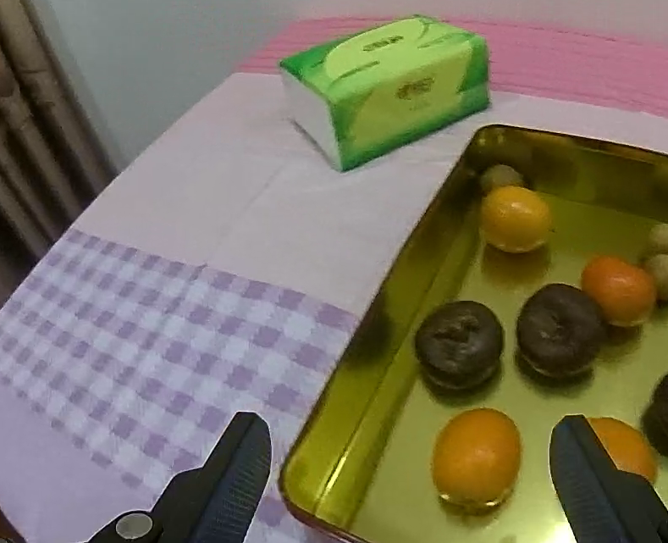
- Depth check: which is nearer the camera, pixel (x=398, y=141) or pixel (x=240, y=58)?
Options: pixel (x=240, y=58) | pixel (x=398, y=141)
- pixel (x=398, y=141)
- Depth check: which is nearer the camera, pixel (x=138, y=29) or pixel (x=326, y=67)?
Options: pixel (x=326, y=67) | pixel (x=138, y=29)
- pixel (x=326, y=67)
- Depth check: which is nearer the camera, pixel (x=252, y=479) or pixel (x=647, y=77)?
Options: pixel (x=252, y=479) | pixel (x=647, y=77)
- pixel (x=252, y=479)
- Guess how far pixel (x=581, y=341) is from the lens.
Options: 20.6 cm | 11.2 cm
- 20.6 cm
- How far from pixel (x=252, y=479) is pixel (x=647, y=77)?
Options: 126.1 cm | 45.3 cm | 75.6 cm | 27.2 cm
- 45.3 cm
- Length of the straight line joining pixel (x=326, y=67) and pixel (x=240, y=58)?
Options: 124.9 cm | 74.1 cm | 44.0 cm
- 44.0 cm
- Taking depth into account, what's the distance between pixel (x=398, y=141) and pixel (x=581, y=341)?
Options: 37.1 cm | 11.9 cm | 21.0 cm | 6.7 cm
- 21.0 cm
